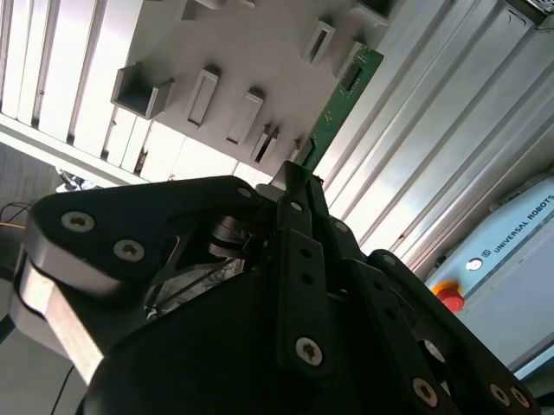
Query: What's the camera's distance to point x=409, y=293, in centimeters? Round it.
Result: 11 cm.
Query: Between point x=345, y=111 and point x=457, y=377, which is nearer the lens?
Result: Point x=457, y=377.
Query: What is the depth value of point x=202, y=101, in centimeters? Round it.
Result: 34 cm.
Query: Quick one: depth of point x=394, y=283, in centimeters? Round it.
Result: 12 cm.
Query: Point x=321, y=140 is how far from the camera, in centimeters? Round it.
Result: 17 cm.
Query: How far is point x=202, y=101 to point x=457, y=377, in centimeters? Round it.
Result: 31 cm.
